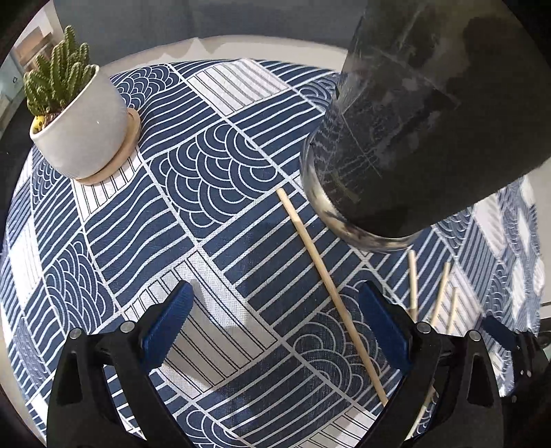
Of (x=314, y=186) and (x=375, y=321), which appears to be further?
(x=314, y=186)

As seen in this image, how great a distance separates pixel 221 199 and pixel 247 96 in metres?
0.105

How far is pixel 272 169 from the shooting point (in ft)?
0.478

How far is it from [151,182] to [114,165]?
0.124 feet

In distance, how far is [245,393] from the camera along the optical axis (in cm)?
9.9

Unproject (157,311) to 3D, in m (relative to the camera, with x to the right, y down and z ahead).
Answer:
(-0.052, 0.039, 0.078)

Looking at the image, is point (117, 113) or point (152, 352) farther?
point (117, 113)

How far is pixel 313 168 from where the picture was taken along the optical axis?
0.440 ft

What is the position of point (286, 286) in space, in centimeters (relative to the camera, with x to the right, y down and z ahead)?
(0.7, 3.7, 12.3)

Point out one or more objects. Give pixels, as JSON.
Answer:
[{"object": "shiny metal base ring", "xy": [331, 216]}, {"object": "green cactus", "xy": [58, 77]}]

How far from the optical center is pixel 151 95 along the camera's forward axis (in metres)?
0.159

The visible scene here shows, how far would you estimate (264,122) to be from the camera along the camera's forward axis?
0.159 meters

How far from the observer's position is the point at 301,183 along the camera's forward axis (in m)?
0.144

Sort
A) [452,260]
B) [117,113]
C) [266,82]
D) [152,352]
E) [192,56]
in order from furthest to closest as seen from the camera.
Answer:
[192,56] → [266,82] → [452,260] → [117,113] → [152,352]

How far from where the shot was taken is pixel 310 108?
0.555 ft

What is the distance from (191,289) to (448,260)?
7.94 inches

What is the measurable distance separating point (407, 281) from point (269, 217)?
0.111 m

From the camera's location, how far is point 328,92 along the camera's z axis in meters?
0.180
